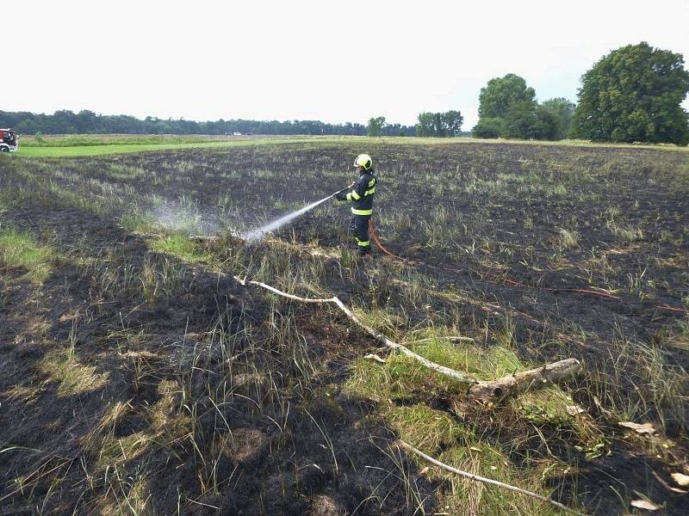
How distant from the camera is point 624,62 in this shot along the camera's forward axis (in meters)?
51.6

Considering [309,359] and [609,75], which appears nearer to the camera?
[309,359]

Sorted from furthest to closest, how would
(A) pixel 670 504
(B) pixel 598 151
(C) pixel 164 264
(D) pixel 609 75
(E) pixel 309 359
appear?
(D) pixel 609 75 → (B) pixel 598 151 → (C) pixel 164 264 → (E) pixel 309 359 → (A) pixel 670 504

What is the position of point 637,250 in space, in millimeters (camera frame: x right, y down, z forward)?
(5948, -148, 7867)

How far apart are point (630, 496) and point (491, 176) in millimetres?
17992

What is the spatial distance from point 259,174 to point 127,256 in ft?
42.3

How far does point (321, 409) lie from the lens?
3047 mm

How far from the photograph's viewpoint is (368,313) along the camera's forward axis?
473cm

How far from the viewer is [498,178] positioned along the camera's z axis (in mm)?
17828

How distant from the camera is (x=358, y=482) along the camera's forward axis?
2424 millimetres

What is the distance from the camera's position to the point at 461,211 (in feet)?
37.4

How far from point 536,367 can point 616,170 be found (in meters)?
22.3

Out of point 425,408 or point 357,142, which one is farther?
point 357,142

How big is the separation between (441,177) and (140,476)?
58.4ft

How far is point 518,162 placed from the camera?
24.8 m

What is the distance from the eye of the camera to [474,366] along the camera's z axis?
359 centimetres

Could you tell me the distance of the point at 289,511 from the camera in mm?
2217

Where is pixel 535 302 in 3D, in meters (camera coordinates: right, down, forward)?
(2.62, 0.61, 5.33)

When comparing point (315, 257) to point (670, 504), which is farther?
point (315, 257)

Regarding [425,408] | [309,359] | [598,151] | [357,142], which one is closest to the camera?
[425,408]

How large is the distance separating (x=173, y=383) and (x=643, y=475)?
3443 mm

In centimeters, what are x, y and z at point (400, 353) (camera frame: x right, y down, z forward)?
(55, 93, 380)

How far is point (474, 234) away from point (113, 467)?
7973 mm
